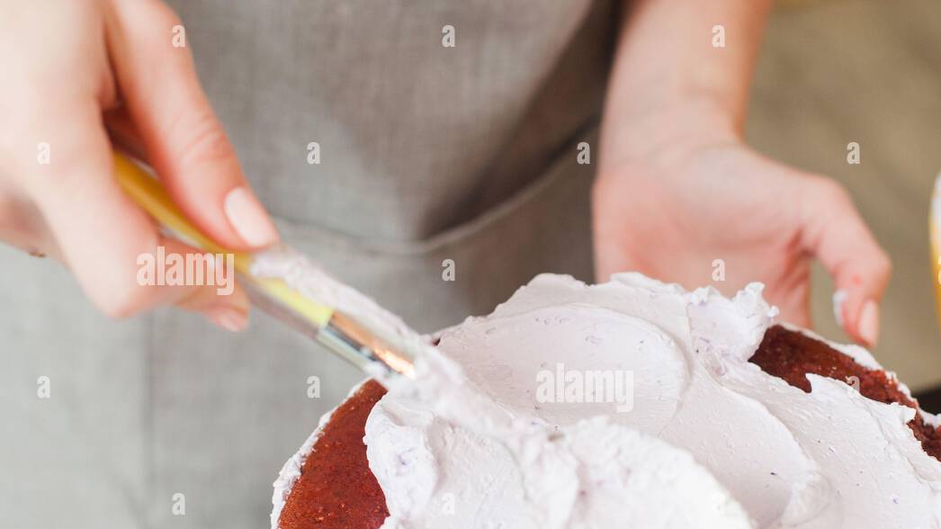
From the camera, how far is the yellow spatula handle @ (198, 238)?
0.487 meters
